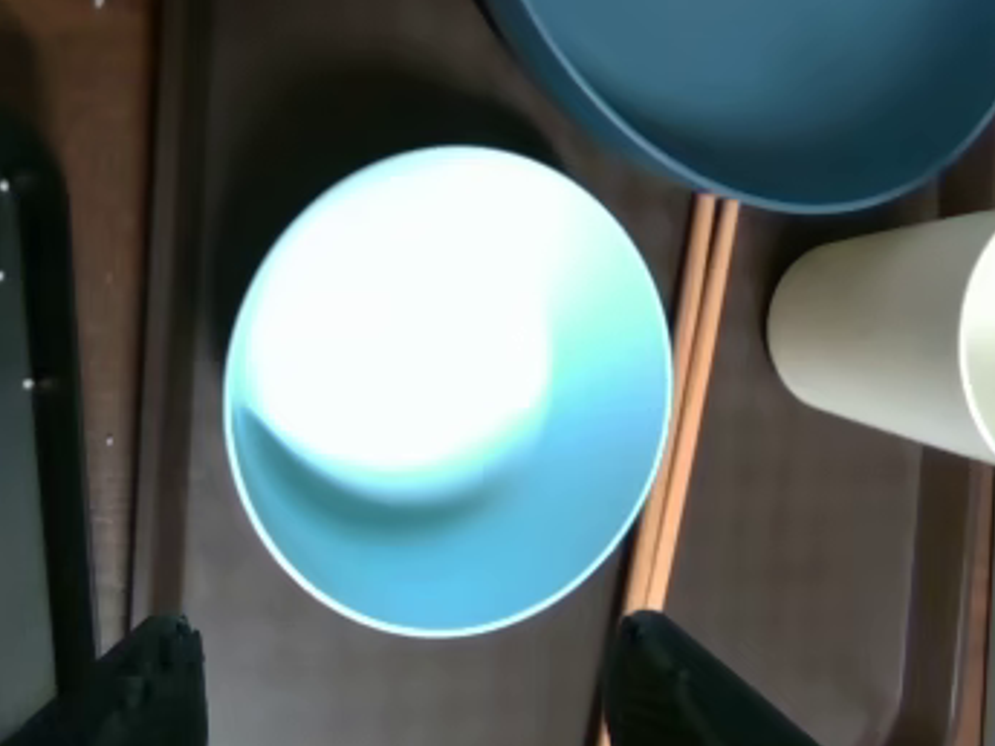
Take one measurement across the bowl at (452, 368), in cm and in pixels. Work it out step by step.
True span ≈ 12.0 cm
Opposite edges: (446, 148), (446, 634)
Span in the image = 634 − 148 = 486 px
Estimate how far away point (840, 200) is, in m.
0.259
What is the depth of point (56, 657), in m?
0.240
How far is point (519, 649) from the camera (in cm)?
29.1
